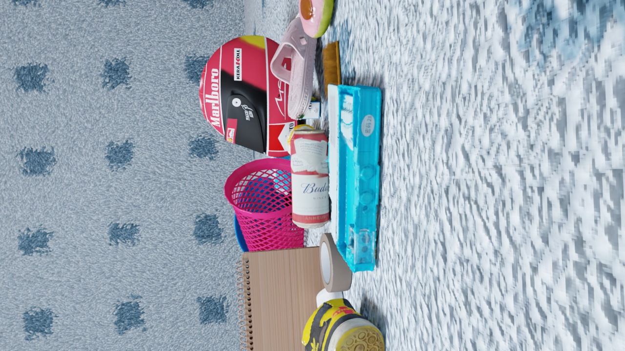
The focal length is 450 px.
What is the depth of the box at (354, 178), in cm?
60.8
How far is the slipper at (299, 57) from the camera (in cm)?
80.8
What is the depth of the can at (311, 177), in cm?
78.6
